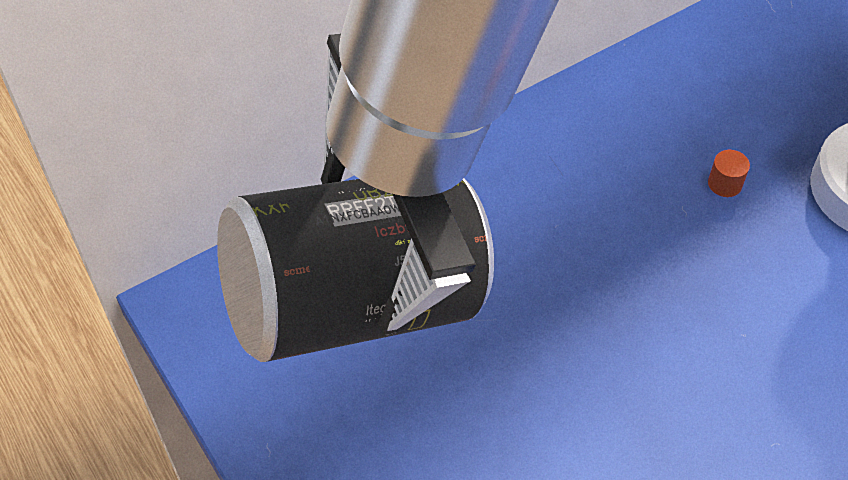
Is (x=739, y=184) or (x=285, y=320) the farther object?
(x=739, y=184)

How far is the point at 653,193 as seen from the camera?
936 mm

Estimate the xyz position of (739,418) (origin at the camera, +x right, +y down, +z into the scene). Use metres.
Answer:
(0.222, 0.125, 0.824)

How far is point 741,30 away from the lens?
3.404ft

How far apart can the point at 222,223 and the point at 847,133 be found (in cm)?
58.7

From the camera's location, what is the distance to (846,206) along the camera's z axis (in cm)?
89.3

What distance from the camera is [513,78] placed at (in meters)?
0.41

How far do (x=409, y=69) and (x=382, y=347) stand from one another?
1.580 feet

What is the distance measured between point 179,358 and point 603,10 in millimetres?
448

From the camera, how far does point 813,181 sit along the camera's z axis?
0.93 m

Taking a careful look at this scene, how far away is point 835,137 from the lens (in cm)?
92.3

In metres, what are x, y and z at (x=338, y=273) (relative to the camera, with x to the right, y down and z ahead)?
(-0.036, 0.014, 0.497)

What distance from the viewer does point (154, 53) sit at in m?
0.73

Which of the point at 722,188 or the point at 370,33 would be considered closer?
the point at 370,33

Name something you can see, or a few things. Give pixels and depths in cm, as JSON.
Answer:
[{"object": "can", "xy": [332, 266], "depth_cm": 49.6}]

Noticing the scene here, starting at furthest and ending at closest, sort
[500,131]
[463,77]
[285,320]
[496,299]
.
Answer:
[500,131] > [496,299] > [285,320] > [463,77]

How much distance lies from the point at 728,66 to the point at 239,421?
51.7cm

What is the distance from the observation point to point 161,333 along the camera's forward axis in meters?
0.86
